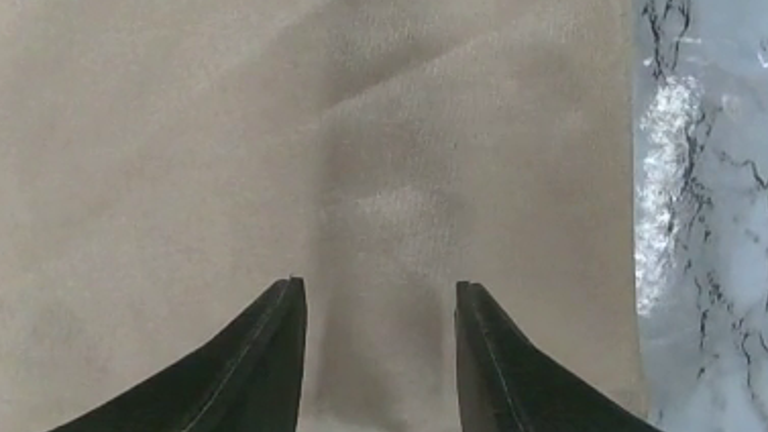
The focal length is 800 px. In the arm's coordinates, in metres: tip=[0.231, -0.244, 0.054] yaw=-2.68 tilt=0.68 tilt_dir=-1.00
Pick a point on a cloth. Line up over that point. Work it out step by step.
Cloth: pixel (166, 7)
Going straight down, the gripper lands at: (399, 248)
Offset right in the picture ≈ -0.051 m
Offset up in the picture ≈ 0.054 m
Picture right, in the arm's axes = (cos(yaw), sin(yaw)) = (cos(-2.68), sin(-2.68)) = (-0.895, -0.445)
Picture up, in the arm's axes = (-sin(yaw), cos(yaw)) = (0.445, -0.895)
Move = offset right × picture right + offset up × picture up = -0.051 × (-0.895, -0.445) + 0.054 × (0.445, -0.895) = (0.070, -0.026) m
Target = tip + move = (0.231, -0.244) + (0.070, -0.026) = (0.301, -0.270) m
Distance to move = √(0.070² + (-0.026)²) = 0.075 m
Lined up already (within 0.02 m)? 0.075 ≥ 0.02, so no
